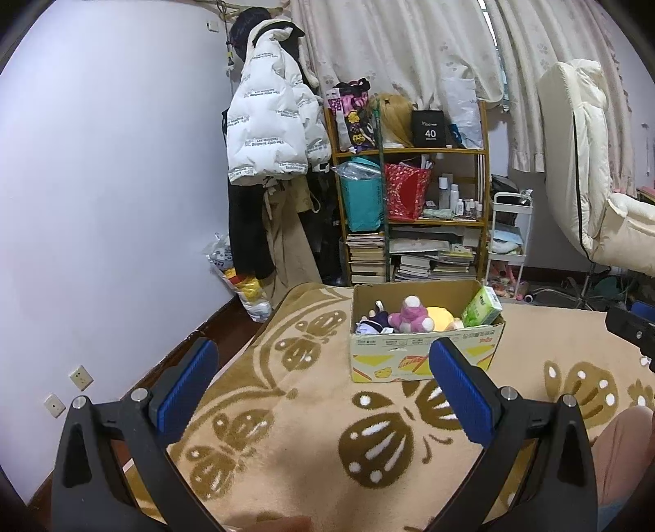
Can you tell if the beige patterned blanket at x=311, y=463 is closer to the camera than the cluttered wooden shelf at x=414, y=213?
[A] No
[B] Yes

[B]

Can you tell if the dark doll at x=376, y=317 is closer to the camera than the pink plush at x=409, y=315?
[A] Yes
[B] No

[B]

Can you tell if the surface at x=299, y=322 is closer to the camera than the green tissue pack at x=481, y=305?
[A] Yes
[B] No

[B]

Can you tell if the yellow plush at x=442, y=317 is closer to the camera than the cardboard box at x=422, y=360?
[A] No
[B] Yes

[A]

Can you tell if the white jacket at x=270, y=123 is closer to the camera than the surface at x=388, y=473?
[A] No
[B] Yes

[A]

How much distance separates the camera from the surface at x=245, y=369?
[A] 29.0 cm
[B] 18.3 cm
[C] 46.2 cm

[C]

